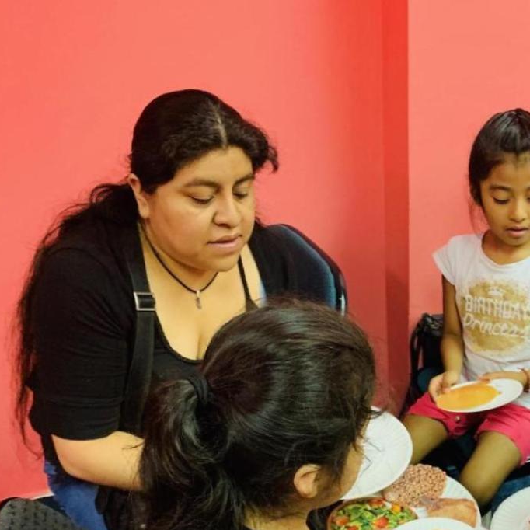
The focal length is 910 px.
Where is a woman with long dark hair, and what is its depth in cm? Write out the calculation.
Pixel: (115, 277)
Endpoints: (51, 489), (226, 106)
Size in the image = sqrt((226 - 51)^2 + (489 - 106)^2) = 421 px
Real size: about 56.8 cm
Distance = focal length * real size / size in the image = 910 * 56.8 / 421 = 122.8 cm
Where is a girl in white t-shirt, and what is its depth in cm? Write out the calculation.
Pixel: (506, 305)
Endpoints: (485, 505), (527, 112)
Size in the image = sqrt((527 - 485)^2 + (505 - 112)^2) = 395 px
Real size: about 69.4 cm
Distance = focal length * real size / size in the image = 910 * 69.4 / 395 = 159.9 cm
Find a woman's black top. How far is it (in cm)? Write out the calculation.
Pixel: (107, 327)
Endpoints: (31, 405), (258, 226)
Size in the image = sqrt((258 - 31)^2 + (405 - 226)^2) = 289 px
Real size: about 38.6 cm
Distance = focal length * real size / size in the image = 910 * 38.6 / 289 = 121.5 cm
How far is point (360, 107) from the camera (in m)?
1.771
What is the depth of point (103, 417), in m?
1.234
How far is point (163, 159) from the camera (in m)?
1.152
